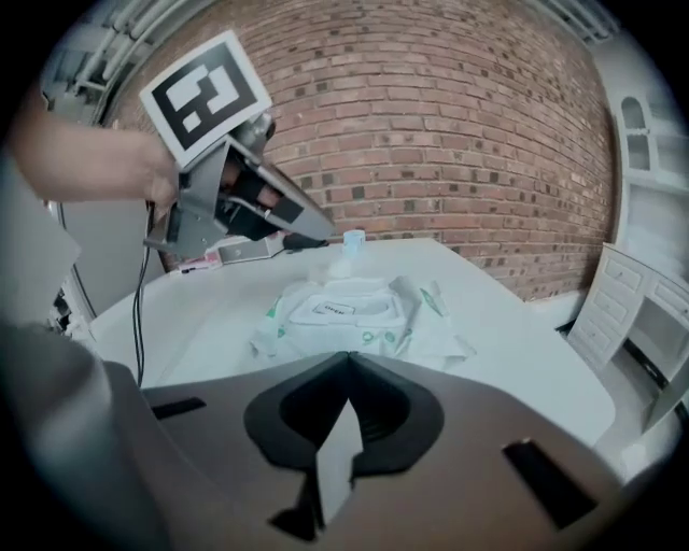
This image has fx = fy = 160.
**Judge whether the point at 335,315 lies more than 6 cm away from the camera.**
Yes

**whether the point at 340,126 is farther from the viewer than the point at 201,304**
Yes

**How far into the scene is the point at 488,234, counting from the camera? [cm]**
53.5

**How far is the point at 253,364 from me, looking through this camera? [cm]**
13.7

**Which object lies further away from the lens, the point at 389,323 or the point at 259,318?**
point at 259,318

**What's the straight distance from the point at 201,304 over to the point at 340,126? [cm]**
64.0

